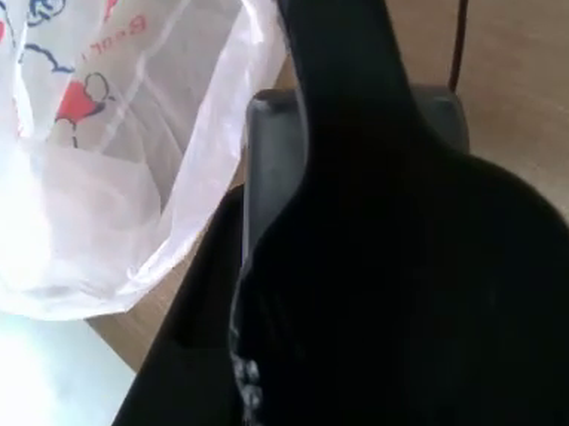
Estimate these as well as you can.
- distance from camera to pixel 171,256? Answer in centimetres. No need to be exact. Format: JSON
- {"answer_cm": 29}
- Range to pixel 485,88? Answer in centimetres. No need to be exact. Format: JSON
- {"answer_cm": 29}
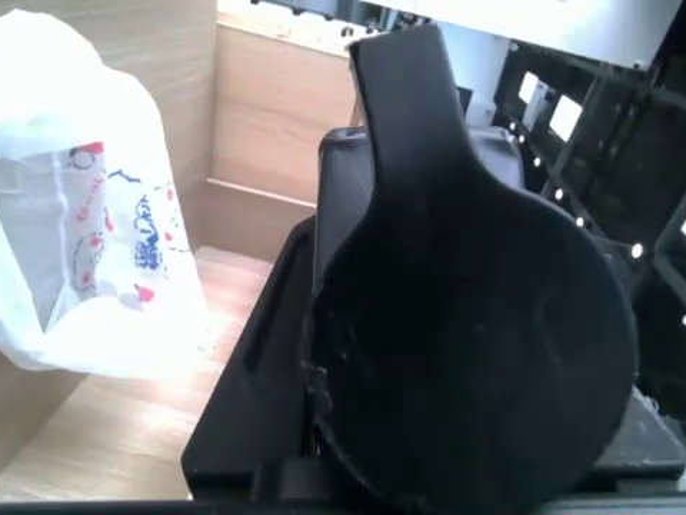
- distance from camera to pixel 140,40? Answer in centimetres. No need to be exact. Format: JSON
- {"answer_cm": 55}
- Range to pixel 216,165? Answer in centimetres. No need to be exact. Format: JSON
- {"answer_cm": 88}
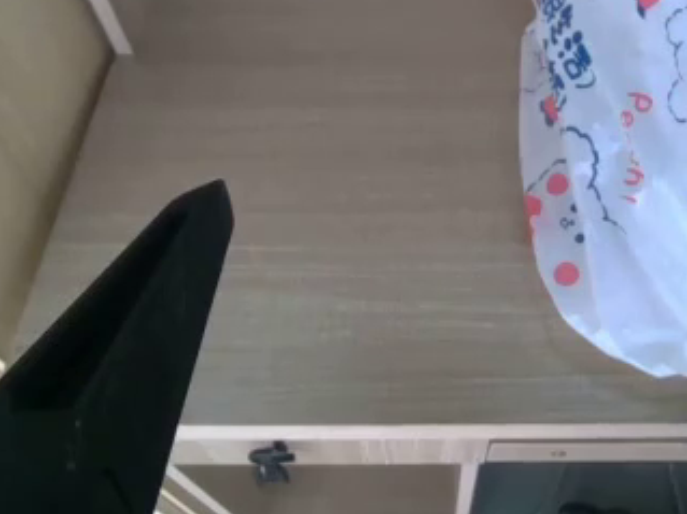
- distance from camera to pixel 80,493? Answer in centimetres. No need to be exact. Format: JSON
- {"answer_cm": 8}
- Range to pixel 261,450? Answer in centimetres. No need to be exact. Format: JSON
- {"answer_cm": 49}
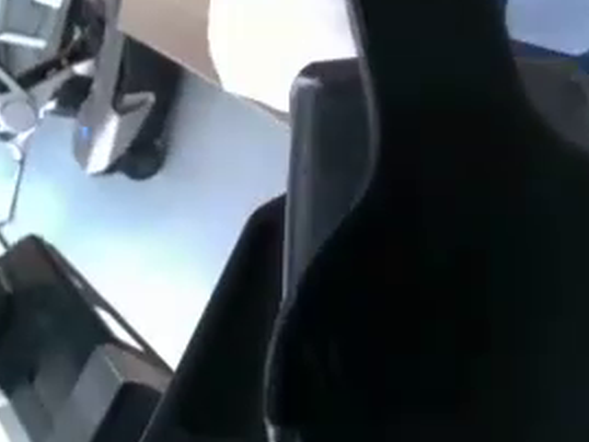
- distance from camera to pixel 572,31? Answer in centimetres. No need to be exact. Format: JSON
- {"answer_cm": 37}
- Range to pixel 101,228? Answer in centimetres. No need to be exact. Format: JSON
- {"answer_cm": 246}
